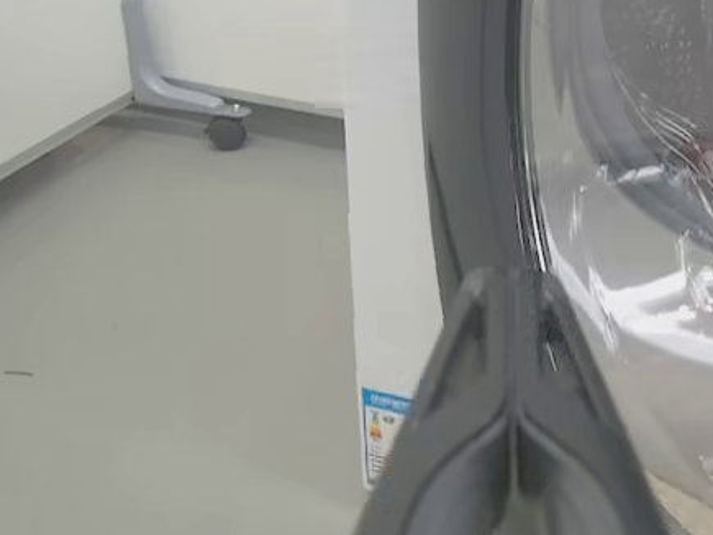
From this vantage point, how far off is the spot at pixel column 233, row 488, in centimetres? approx. 73.9 centimetres
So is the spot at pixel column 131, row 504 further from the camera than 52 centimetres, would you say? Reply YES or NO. YES
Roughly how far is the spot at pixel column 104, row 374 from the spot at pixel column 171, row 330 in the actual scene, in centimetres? approx. 8.8 centimetres
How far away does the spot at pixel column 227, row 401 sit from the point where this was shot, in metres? approx. 0.834 metres
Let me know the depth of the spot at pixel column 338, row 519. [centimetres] approx. 70.0 centimetres
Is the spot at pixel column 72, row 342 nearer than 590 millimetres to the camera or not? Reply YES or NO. NO
